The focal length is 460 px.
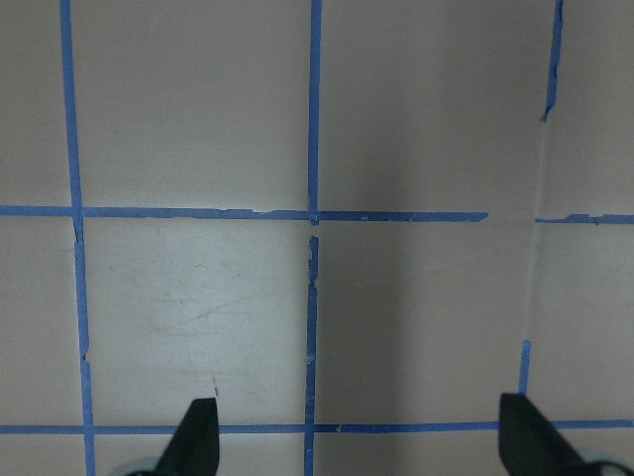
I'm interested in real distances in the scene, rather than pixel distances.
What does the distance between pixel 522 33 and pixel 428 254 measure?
24.2cm

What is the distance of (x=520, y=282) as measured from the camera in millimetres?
501

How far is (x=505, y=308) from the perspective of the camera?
50.5 centimetres

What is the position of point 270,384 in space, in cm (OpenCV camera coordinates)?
(-5.3, 15.8, 50.3)

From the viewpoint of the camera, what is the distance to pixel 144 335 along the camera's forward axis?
488 mm

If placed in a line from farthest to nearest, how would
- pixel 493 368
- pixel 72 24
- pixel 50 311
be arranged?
pixel 493 368
pixel 50 311
pixel 72 24

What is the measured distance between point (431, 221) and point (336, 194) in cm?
10.5

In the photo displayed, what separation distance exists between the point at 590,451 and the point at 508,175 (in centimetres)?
34.3

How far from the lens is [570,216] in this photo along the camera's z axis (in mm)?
493

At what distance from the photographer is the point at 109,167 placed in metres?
0.460

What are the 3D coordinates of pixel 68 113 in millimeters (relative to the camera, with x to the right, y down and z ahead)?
(-246, -124, 451)

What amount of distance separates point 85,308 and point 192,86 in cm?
25.4

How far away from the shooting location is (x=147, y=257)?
0.476 metres

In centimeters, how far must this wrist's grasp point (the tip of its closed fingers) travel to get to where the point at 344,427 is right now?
38.7

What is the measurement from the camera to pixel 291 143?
1.529 feet

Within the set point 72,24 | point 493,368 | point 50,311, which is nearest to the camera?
point 72,24

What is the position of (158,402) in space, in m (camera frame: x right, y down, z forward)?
(-0.175, 0.176, 0.500)

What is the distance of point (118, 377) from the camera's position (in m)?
0.493

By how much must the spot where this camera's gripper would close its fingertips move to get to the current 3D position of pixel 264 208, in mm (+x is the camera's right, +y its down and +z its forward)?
(-69, -90, 314)

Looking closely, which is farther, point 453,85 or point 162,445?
point 162,445

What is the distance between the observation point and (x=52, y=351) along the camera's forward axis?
0.485 m

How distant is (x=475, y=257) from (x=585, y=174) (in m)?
0.146

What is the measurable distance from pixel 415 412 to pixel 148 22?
49.3cm

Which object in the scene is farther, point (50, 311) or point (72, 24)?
point (50, 311)

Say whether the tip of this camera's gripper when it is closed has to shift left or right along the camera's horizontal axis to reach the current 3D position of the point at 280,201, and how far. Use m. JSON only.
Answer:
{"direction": "left", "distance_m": 0.053}

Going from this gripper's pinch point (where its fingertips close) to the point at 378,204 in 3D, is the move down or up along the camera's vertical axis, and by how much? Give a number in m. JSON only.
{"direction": "up", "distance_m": 0.094}
